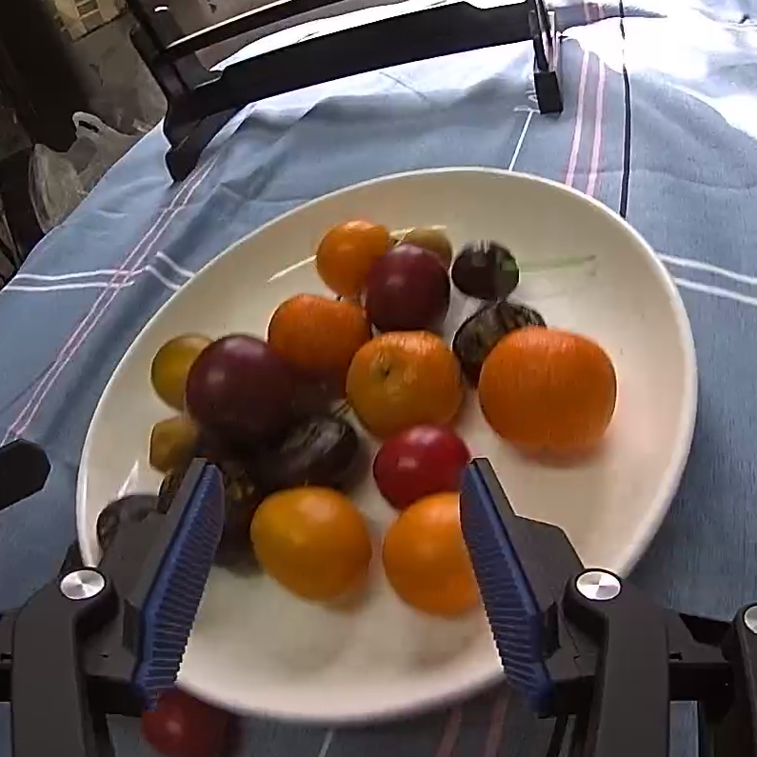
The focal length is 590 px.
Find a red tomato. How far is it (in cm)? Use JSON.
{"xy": [422, 460], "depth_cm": 18.2}
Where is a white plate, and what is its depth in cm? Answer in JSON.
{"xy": [263, 653], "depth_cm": 17.6}
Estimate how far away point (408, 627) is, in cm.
16.9
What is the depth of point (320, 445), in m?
0.203
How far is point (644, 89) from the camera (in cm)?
34.0
